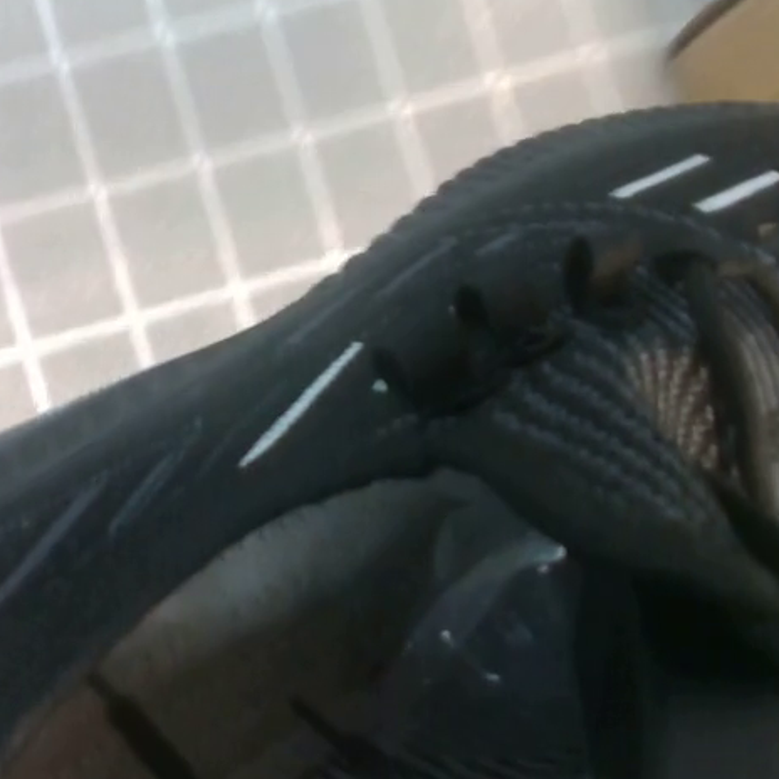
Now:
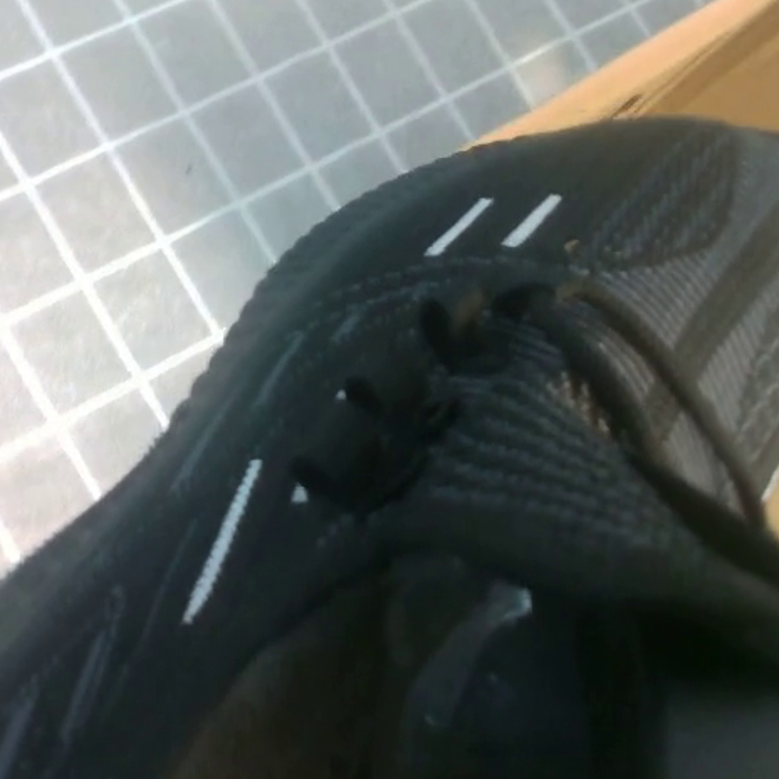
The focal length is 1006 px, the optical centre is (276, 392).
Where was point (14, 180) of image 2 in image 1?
out of view
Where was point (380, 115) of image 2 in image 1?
out of view
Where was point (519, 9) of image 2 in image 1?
out of view
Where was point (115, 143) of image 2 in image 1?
out of view
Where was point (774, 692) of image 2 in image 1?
on the gripper
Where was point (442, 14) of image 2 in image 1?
out of view
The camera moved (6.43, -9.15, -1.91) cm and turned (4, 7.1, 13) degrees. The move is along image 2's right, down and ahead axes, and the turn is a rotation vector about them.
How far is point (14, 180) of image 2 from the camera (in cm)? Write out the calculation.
Same point in image 1: out of view, so can't triangulate
Depth by eye: about 43.5 cm
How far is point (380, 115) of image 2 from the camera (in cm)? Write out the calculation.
Same point in image 1: out of view, so can't triangulate
Depth by eye: about 48.0 cm
